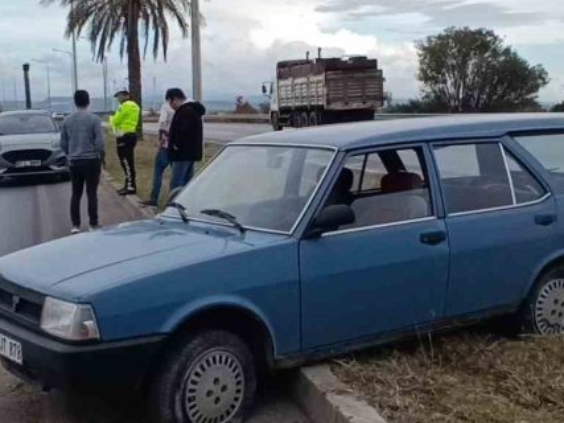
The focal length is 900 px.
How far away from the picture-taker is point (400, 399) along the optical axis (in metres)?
4.68

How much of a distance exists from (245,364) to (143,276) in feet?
2.50

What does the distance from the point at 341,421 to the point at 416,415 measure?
0.38 metres

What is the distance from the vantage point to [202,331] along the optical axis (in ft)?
15.1

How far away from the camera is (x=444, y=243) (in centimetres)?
540

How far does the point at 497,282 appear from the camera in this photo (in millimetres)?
5654

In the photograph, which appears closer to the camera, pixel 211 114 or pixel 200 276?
pixel 200 276

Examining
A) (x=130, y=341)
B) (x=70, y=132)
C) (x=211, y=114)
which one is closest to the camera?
(x=130, y=341)

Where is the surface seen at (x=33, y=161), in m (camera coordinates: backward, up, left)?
(-18.92, 1.05, 5.24)

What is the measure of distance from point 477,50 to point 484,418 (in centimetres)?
4799

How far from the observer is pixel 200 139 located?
1143cm

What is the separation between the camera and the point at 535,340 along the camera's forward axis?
5.77m

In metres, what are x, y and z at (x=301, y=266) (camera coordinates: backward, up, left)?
(-4.86, -0.30, -0.11)

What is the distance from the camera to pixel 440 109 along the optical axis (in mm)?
48756

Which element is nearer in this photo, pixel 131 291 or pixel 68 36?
pixel 131 291

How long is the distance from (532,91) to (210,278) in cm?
4821

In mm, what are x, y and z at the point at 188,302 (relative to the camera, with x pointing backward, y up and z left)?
(-4474, -449, 466)

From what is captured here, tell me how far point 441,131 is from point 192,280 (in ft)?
6.91

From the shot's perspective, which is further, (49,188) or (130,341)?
(49,188)

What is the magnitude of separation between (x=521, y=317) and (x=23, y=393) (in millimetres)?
3181

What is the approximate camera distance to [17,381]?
565 cm

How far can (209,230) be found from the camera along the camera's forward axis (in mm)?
5250

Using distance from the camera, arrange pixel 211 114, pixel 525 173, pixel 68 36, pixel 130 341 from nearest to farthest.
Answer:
pixel 130 341 → pixel 525 173 → pixel 68 36 → pixel 211 114
